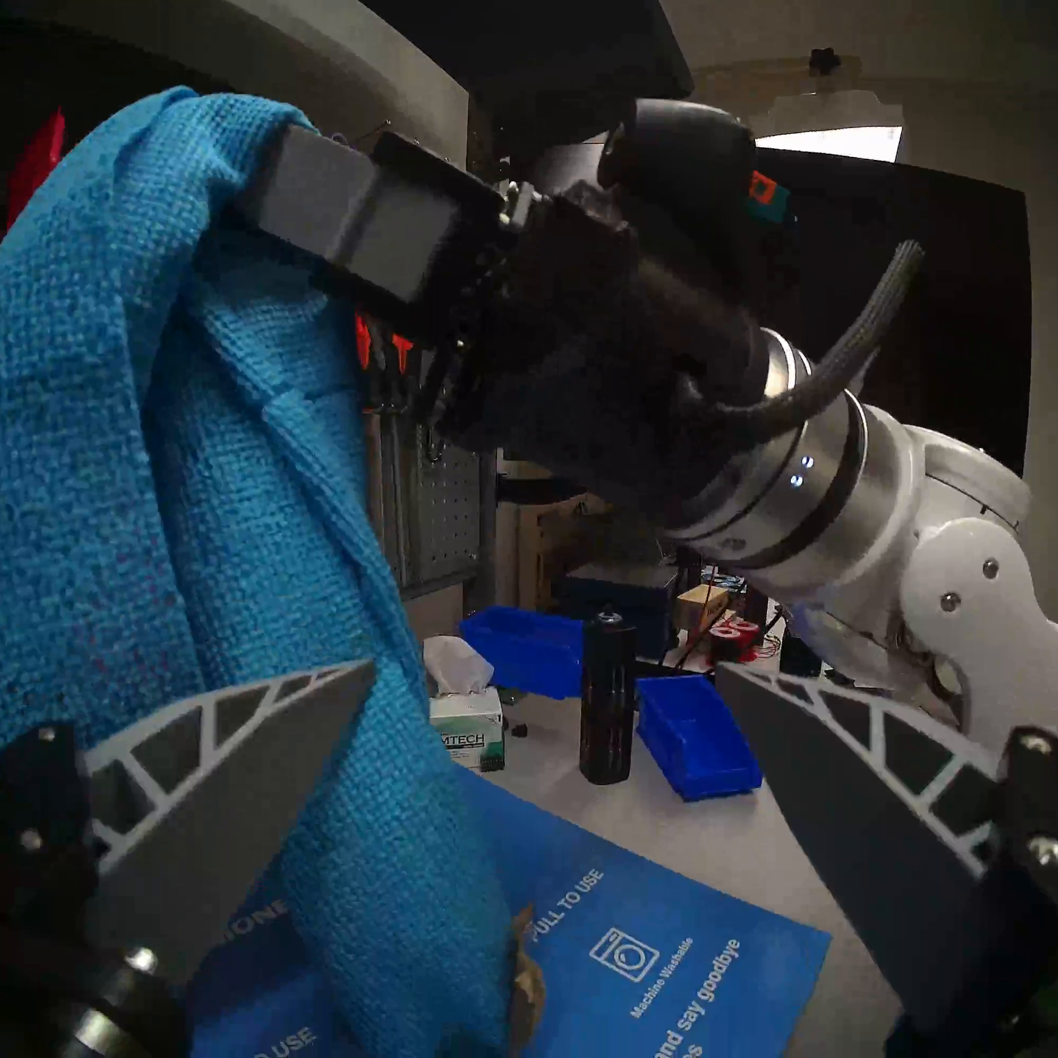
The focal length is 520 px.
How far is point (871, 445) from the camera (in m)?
0.158
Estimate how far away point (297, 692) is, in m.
0.084
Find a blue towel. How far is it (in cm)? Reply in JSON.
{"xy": [378, 811], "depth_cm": 10.7}
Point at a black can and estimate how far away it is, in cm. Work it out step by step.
Position in the image: (606, 702)
Opposite edges: (607, 785), (611, 606)
Span in pixels = √((611 - 607)² + (785 - 606)²) = 179 px
Real span ≈ 22.0 cm
Depth = focal length × real span / span in pixels = 520 × 22.0 / 179 = 63.9 cm
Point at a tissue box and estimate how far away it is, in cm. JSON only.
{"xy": [465, 724], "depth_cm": 63.2}
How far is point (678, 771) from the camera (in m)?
0.592
